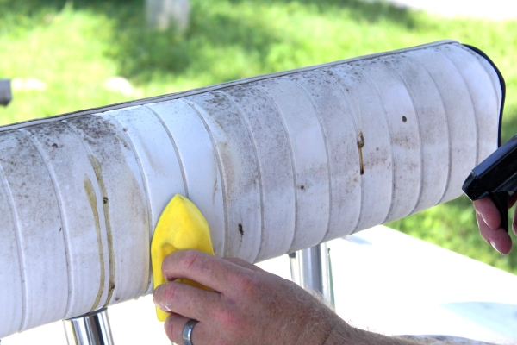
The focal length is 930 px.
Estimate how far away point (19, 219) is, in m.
0.876
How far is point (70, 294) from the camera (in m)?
0.929
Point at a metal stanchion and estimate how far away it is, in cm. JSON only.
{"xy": [314, 271], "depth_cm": 132.6}
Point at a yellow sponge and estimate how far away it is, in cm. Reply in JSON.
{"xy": [177, 237], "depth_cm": 95.1}
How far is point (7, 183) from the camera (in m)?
0.877
